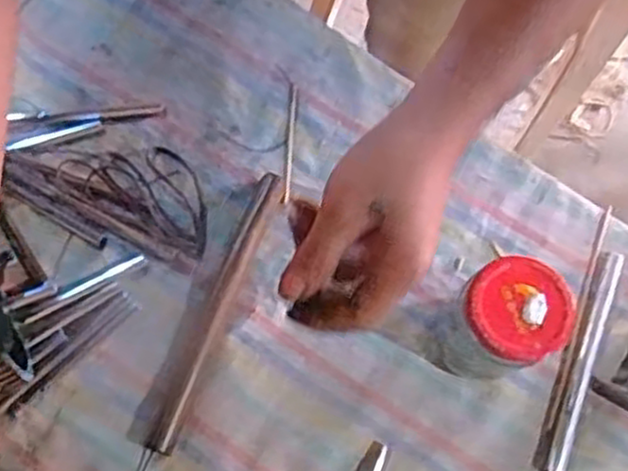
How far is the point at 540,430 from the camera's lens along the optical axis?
540mm

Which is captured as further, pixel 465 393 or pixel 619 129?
pixel 619 129

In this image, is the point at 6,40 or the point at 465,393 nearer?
the point at 6,40

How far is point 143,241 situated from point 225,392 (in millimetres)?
126

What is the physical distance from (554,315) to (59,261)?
33.7cm

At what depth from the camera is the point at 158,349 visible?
52.5 centimetres

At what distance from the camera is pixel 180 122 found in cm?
58.6

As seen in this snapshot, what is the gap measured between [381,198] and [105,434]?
0.254m

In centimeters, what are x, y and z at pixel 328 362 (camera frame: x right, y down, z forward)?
(1.0, 9.1, 53.9)

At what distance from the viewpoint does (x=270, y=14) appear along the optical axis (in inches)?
24.47

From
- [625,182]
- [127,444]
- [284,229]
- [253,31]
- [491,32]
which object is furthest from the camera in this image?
[625,182]

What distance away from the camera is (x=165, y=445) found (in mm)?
495

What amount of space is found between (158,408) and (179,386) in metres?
0.020

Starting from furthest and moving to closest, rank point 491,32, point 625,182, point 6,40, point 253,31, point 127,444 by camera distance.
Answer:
point 625,182 > point 253,31 > point 127,444 > point 491,32 > point 6,40

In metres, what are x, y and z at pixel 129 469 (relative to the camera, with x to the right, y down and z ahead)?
(-0.123, 0.156, 0.493)

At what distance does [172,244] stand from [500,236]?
249 mm

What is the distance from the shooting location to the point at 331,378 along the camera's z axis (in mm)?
535

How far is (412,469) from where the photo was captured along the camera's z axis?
523 millimetres

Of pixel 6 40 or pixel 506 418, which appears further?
pixel 506 418

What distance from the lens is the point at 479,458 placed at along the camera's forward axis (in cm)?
53.0

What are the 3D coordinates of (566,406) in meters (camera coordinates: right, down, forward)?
(0.177, 0.121, 0.546)

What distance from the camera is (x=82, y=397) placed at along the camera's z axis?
1.650ft

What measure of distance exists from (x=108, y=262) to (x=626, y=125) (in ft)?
3.235
